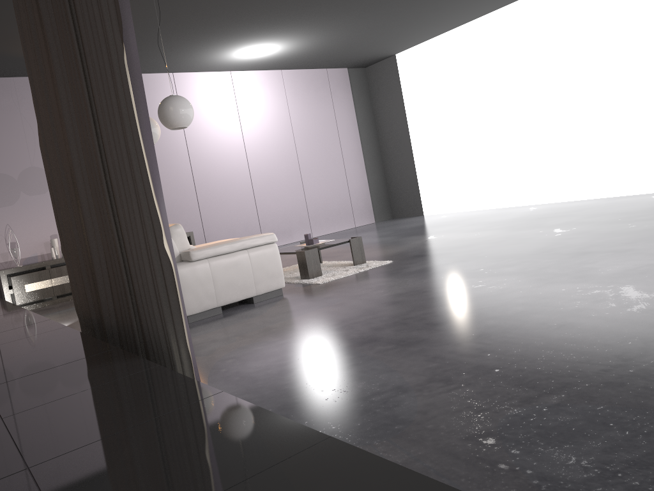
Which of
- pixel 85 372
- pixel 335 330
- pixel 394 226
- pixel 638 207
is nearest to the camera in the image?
pixel 85 372

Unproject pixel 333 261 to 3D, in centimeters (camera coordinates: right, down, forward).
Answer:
(7, 49, 636)

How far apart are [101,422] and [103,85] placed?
1.47 meters

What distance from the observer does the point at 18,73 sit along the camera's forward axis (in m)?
7.34

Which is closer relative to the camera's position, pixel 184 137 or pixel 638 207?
pixel 638 207

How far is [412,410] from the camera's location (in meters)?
1.96

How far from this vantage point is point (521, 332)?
258 centimetres

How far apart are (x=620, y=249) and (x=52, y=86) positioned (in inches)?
153

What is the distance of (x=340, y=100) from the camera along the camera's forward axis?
10.6 meters

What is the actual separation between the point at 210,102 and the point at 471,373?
302 inches

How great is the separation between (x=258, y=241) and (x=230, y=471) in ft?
11.6

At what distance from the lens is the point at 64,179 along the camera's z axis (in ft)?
10.9

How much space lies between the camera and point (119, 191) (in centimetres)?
252

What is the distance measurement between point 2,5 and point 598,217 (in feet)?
20.3

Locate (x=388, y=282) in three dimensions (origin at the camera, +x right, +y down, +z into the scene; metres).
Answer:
(0.48, 0.51, 4.42)

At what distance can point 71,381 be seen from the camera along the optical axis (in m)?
2.01

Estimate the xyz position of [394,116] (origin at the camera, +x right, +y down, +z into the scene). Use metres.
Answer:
(1.27, -1.90, 10.68)

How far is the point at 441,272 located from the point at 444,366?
7.07 ft

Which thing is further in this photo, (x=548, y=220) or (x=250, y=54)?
(x=250, y=54)

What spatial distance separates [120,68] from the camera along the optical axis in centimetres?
216

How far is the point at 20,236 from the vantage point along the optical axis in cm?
737

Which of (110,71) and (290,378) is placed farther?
(290,378)

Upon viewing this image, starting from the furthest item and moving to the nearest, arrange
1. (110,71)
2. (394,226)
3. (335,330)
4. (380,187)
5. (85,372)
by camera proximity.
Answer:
1. (380,187)
2. (394,226)
3. (335,330)
4. (110,71)
5. (85,372)
